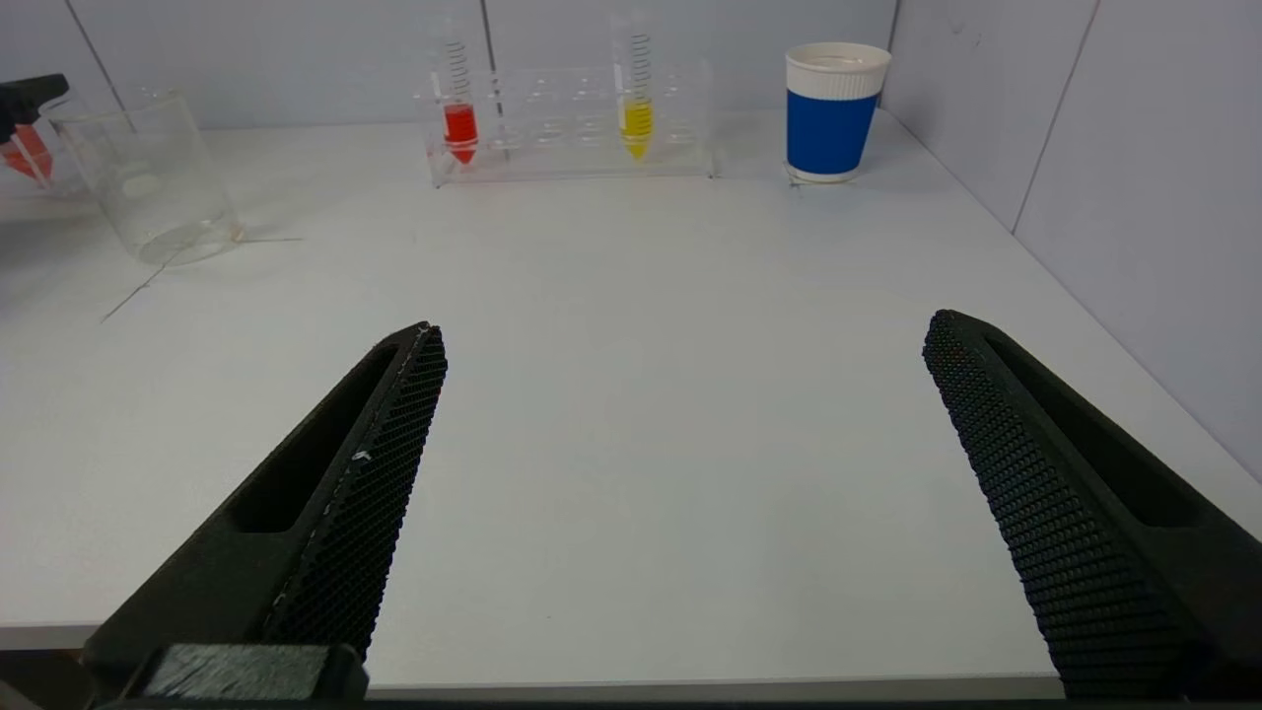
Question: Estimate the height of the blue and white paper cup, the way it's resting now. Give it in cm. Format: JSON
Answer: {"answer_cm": 9.1}

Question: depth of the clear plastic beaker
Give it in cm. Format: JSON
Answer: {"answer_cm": 41.2}

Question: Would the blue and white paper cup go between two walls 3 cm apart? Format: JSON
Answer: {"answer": false}

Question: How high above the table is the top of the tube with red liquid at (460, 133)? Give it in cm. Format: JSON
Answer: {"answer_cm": 10.5}

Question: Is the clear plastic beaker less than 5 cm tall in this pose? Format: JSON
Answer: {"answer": false}

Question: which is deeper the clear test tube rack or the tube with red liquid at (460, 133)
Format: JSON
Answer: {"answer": "clear test tube rack"}

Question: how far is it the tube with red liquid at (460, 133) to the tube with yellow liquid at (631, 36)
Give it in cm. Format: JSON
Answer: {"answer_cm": 16.1}

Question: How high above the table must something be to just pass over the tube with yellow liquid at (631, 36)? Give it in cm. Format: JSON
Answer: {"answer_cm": 11.3}

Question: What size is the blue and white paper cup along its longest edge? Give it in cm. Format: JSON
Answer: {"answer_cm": 11.0}

